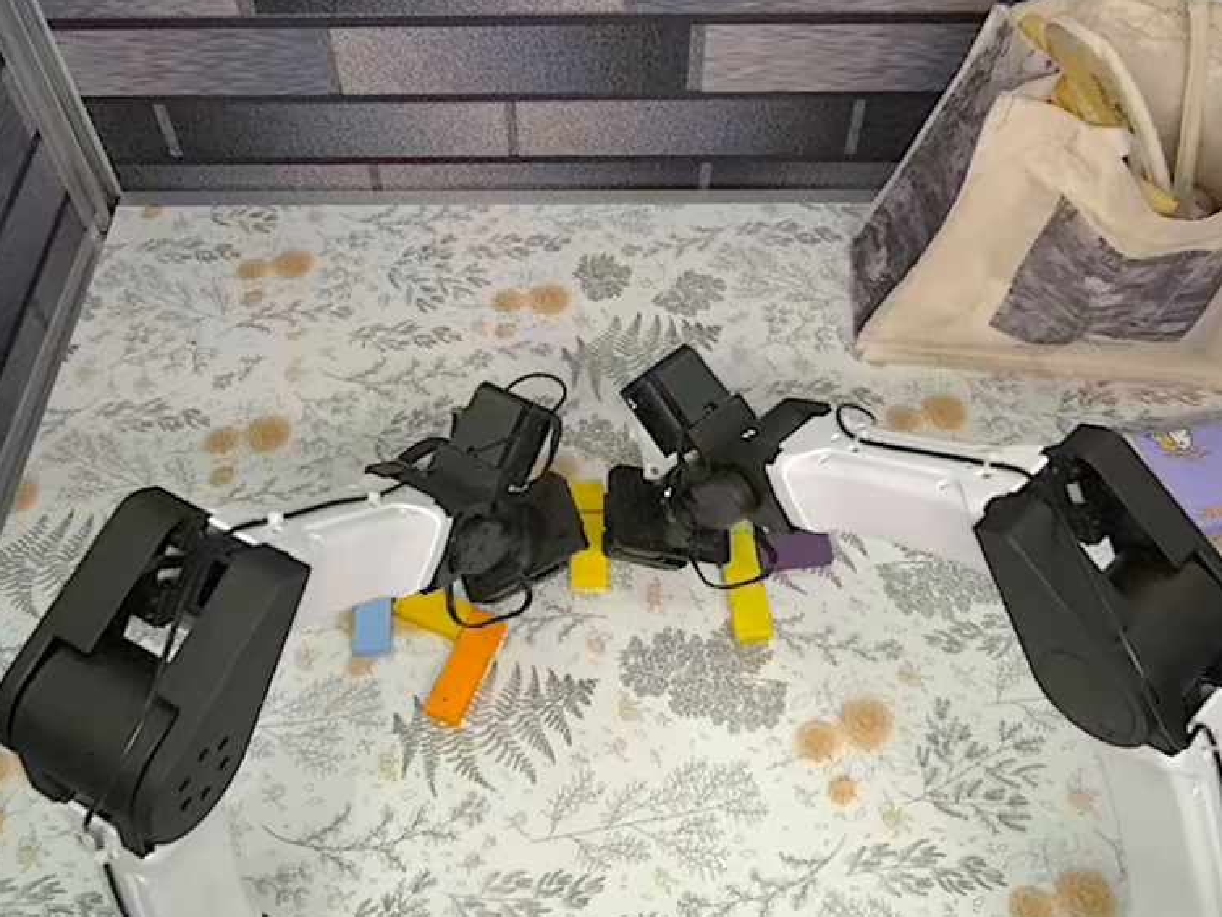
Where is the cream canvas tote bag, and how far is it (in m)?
(1096, 188), 0.886 m
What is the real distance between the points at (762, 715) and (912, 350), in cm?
37.7
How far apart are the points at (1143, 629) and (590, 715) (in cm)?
46.5
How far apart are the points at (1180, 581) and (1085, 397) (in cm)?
54.6
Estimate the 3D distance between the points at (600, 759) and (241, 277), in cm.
59.7
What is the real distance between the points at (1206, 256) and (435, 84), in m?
0.712
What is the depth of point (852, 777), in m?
0.863
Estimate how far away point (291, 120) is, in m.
1.200
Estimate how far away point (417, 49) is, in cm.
113.6
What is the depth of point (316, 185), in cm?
127.1
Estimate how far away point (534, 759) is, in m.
0.871
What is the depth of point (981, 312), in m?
1.030
